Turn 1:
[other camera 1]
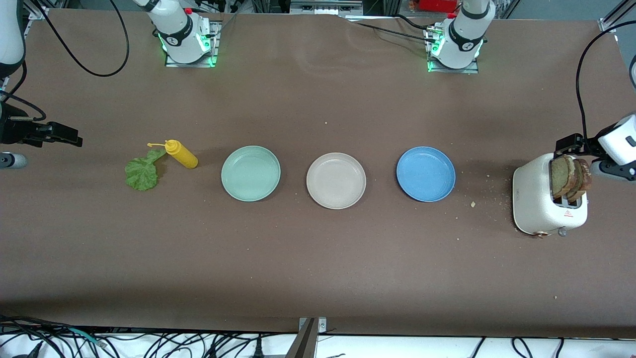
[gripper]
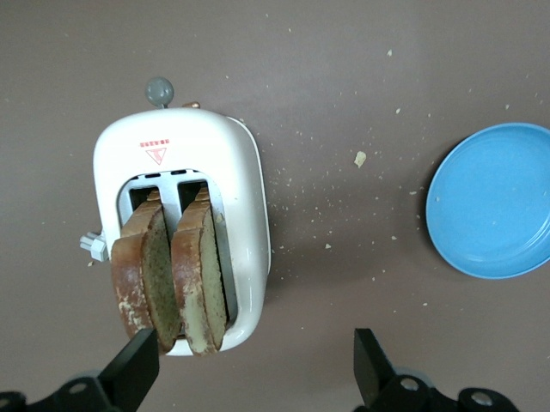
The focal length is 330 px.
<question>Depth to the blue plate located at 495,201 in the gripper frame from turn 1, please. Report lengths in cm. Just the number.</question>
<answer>43.2</answer>
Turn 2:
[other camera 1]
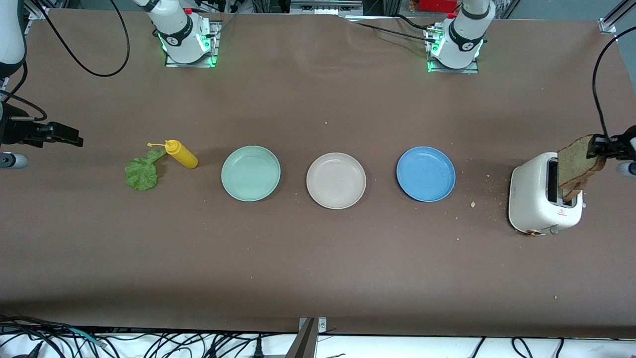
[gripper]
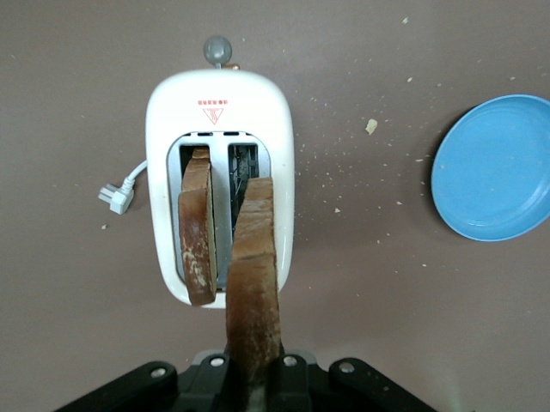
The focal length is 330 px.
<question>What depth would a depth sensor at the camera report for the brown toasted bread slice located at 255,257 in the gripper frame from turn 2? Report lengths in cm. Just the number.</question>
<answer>12.4</answer>
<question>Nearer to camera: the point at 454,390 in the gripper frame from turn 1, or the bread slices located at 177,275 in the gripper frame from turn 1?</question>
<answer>bread slices located at 177,275 in the gripper frame from turn 1</answer>
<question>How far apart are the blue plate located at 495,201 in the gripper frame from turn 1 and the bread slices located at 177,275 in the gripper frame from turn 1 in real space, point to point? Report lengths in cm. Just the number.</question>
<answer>41.6</answer>
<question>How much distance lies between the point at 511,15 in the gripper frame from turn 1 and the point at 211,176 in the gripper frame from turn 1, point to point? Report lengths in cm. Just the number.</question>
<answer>40.9</answer>
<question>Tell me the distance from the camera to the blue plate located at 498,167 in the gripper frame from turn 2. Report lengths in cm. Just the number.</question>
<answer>46.1</answer>
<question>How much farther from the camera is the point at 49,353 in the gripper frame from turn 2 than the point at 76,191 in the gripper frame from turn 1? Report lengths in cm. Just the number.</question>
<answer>7.9</answer>
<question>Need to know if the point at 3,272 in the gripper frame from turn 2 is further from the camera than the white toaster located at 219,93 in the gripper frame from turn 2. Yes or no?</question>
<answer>yes</answer>
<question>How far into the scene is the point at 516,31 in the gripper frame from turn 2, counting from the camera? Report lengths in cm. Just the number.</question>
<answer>41.7</answer>
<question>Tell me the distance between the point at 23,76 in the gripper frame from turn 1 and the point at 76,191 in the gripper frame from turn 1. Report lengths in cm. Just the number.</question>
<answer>15.2</answer>
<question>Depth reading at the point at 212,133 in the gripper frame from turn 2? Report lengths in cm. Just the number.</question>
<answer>28.0</answer>
